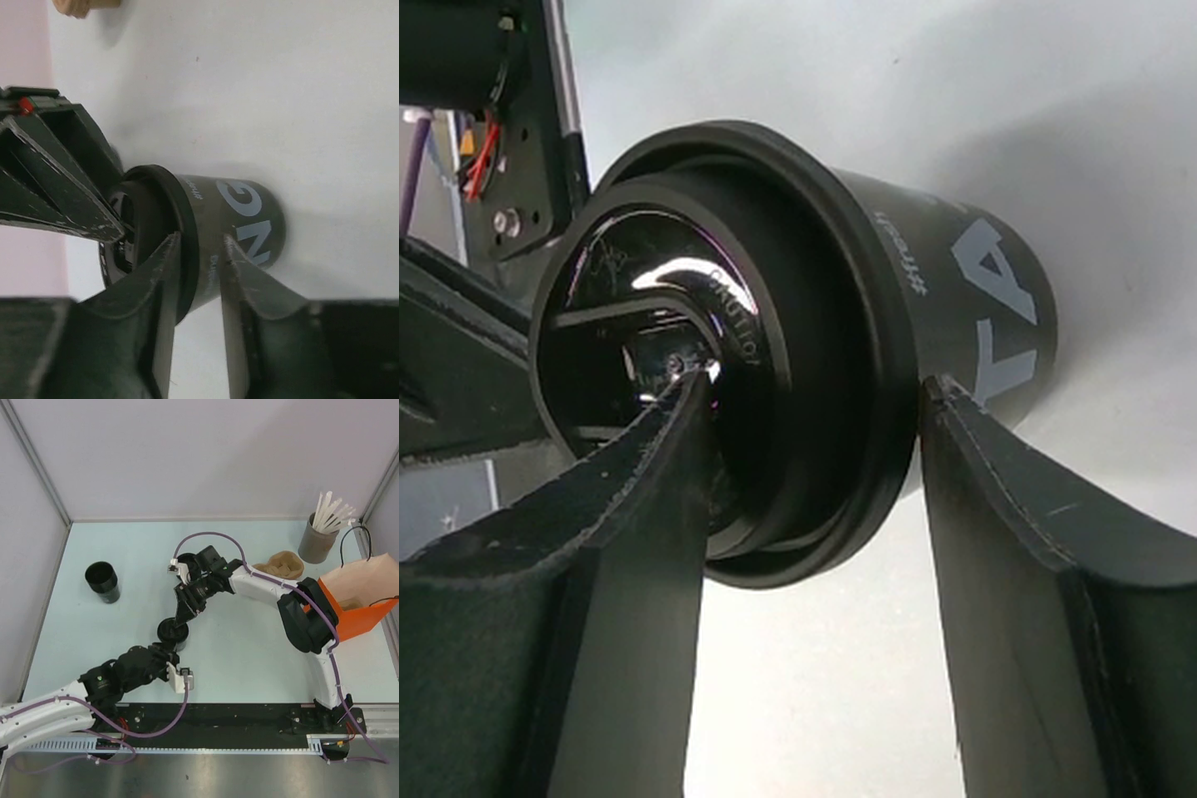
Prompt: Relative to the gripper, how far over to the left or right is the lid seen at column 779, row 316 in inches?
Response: left 0.3

